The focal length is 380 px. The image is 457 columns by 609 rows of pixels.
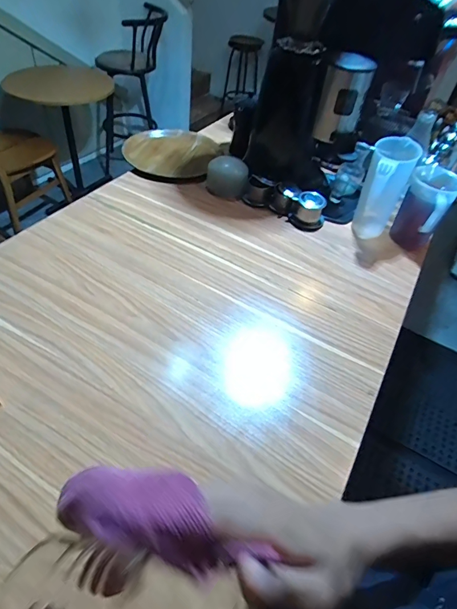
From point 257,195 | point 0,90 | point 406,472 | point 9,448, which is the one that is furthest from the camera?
point 0,90

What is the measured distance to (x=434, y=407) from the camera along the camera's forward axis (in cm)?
190.9

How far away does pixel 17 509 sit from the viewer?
1.605 ft

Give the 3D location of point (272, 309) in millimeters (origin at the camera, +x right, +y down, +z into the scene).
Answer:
(89, 11, 778)

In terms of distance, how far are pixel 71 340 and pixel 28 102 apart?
2186mm

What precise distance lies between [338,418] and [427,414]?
152.0 cm

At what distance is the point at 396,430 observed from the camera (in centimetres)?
177.2

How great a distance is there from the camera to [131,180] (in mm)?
1050

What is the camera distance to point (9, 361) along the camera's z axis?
63.1cm

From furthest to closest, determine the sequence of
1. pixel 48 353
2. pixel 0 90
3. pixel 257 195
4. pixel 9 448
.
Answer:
pixel 0 90, pixel 257 195, pixel 48 353, pixel 9 448

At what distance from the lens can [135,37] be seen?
2.356 m

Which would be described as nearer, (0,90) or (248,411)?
(248,411)

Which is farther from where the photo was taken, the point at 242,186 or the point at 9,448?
the point at 242,186

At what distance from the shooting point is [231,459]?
56.1 cm

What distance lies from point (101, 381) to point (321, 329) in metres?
0.417

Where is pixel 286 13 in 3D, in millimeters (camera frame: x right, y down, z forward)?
(134, -667, 882)

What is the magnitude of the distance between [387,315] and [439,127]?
92.4cm

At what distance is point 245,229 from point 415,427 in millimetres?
1403

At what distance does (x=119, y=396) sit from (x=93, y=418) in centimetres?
4.9

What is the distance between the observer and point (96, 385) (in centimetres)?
62.2

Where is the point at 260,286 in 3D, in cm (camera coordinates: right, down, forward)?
(6.8, -4.0, 82.2)

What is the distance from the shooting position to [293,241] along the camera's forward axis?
0.944 m

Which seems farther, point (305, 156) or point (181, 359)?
point (305, 156)
